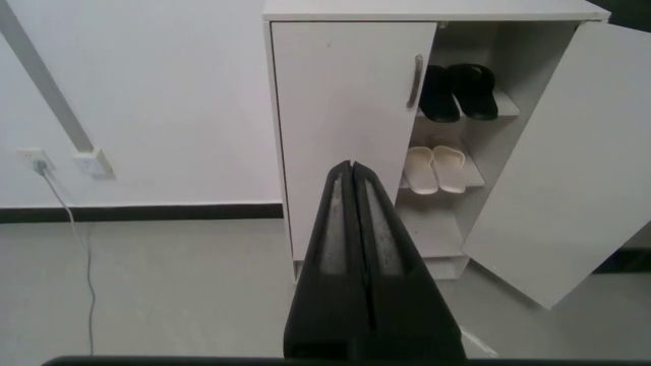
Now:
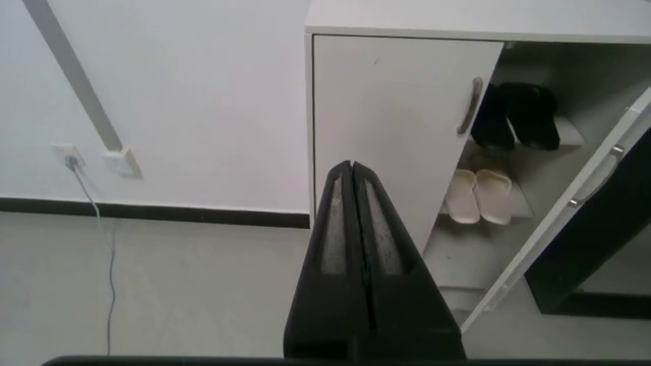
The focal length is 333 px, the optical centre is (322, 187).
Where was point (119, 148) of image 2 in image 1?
[90, 149]
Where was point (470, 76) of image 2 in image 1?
[412, 55]
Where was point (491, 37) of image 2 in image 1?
[427, 18]
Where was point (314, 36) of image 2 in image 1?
[272, 23]
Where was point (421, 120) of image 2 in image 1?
[374, 97]
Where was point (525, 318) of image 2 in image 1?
[489, 282]
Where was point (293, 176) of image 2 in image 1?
[265, 166]
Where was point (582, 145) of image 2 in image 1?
[518, 115]
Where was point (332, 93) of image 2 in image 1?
[291, 75]
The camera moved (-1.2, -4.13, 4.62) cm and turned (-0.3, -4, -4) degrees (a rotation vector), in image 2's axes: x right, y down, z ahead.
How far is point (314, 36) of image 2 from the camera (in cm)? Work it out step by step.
Match in image 1: (272, 23)
Lens distortion: small
With the camera's turn undone = (272, 23) rotated by (0.3, 4, 4) degrees = (307, 20)
Parallax in y = 20 − 36 = -16 px
Pixels from centre = 20 − 187 = -167 px
Depth = (focal length × move down − pixels from centre × move ahead) / parallax = (333 × (-4.13) − (-167) × 4.62) / (-16) = (-1375.29 − (-771.54)) / (-16) = -603.75 / (-16) = 37.7 cm
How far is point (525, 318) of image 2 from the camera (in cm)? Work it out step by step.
Match in image 1: (489, 282)
Lens distortion: small
With the camera's turn undone = (489, 282) rotated by (0.3, 4, 4) degrees = (512, 296)
Parallax in y = 296 − 318 = -22 px
Pixels from centre = 296 − 187 = 109 px
Depth = (focal length × move down − pixels from centre × move ahead) / parallax = (333 × (-4.13) − 109 × 4.62) / (-22) = (-1375.29 − 503.58) / (-22) = -1878.87 / (-22) = 85.4 cm
